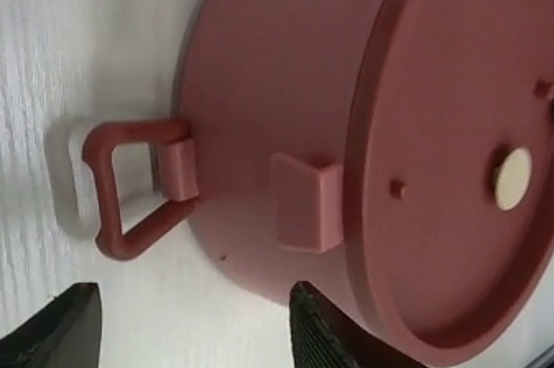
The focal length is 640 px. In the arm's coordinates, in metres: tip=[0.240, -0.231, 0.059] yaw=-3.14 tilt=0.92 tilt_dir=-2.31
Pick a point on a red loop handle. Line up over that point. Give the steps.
Red loop handle: at (117, 243)
Spot straight below the gripper: (80, 253)
Error right in the image ≈ 0.002 m
Error up in the image ≈ 0.006 m
Image right, in the arm's axes = (cos(yaw), sin(yaw)) = (cos(-3.14), sin(-3.14)) = (-1.000, -0.002)
Image up, in the arm's axes = (-sin(yaw), cos(yaw)) = (0.002, -1.000)
Move = error right * image right + error up * image up = 0.002 * (-1.000, -0.002) + 0.006 * (0.002, -1.000) = (-0.002, -0.006) m
Goal = tip + move = (0.240, -0.231) + (-0.002, -0.006) = (0.238, -0.237) m
Distance to move = sqrt((-0.002)^2 + (-0.006)^2) = 0.006 m
Lined up before the move (within 0.02 m)? 0.006 < 0.02, so yes
